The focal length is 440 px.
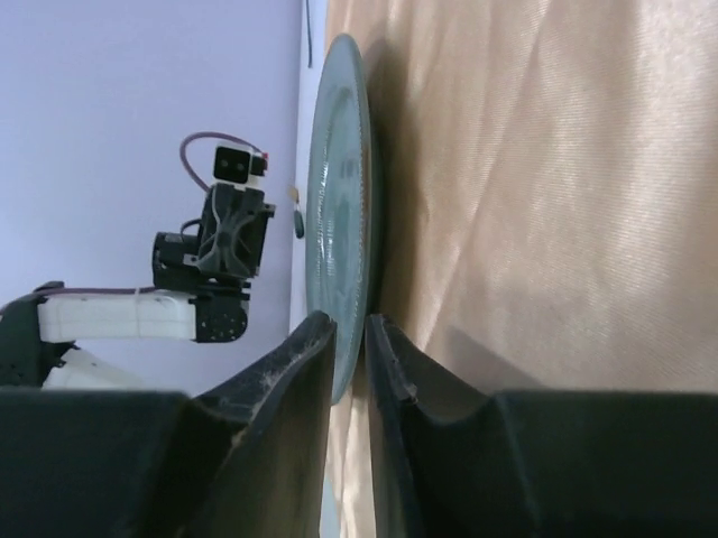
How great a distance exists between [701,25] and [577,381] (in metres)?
0.062

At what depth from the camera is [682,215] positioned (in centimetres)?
6.6

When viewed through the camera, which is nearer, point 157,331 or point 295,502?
point 295,502

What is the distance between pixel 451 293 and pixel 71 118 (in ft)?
2.698

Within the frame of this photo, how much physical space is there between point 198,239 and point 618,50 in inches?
19.40

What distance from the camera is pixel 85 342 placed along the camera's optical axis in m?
0.814

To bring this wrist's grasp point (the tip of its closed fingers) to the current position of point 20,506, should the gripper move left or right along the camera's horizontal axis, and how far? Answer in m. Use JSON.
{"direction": "left", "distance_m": 0.019}

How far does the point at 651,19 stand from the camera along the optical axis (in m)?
0.073

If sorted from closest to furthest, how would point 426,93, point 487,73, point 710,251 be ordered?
point 710,251, point 487,73, point 426,93

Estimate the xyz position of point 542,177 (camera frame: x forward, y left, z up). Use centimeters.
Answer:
(9.9, -4.2, 2.0)

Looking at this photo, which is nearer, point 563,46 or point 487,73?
point 563,46

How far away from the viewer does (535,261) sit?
0.100m

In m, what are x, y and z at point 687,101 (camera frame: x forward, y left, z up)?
(0.066, -0.050, 0.025)

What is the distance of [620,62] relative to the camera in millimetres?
78

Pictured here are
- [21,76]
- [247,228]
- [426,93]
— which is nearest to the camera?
[426,93]

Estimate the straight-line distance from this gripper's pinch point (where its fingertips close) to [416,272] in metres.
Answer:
0.039

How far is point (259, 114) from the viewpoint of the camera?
795 millimetres

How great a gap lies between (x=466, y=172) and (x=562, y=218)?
48mm

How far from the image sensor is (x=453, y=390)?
0.261 ft

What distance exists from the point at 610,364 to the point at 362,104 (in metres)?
0.145

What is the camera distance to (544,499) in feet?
0.094

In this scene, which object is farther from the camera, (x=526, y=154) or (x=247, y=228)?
(x=247, y=228)

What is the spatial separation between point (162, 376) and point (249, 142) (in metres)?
0.498

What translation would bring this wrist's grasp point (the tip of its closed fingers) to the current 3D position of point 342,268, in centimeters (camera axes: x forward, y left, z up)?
(13.9, 0.6, 1.7)

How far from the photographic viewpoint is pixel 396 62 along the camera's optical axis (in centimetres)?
20.8

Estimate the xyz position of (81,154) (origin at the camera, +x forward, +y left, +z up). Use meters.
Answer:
(0.751, 0.473, 0.192)

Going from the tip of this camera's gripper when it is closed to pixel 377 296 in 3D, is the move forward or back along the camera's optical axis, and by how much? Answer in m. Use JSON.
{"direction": "forward", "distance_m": 0.074}
